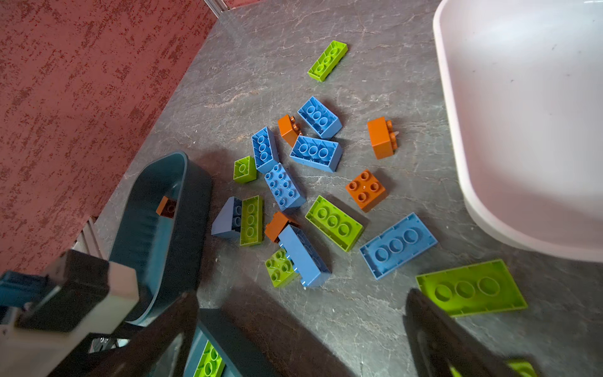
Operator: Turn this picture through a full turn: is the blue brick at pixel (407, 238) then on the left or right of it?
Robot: right
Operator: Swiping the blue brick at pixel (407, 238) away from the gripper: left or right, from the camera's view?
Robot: right
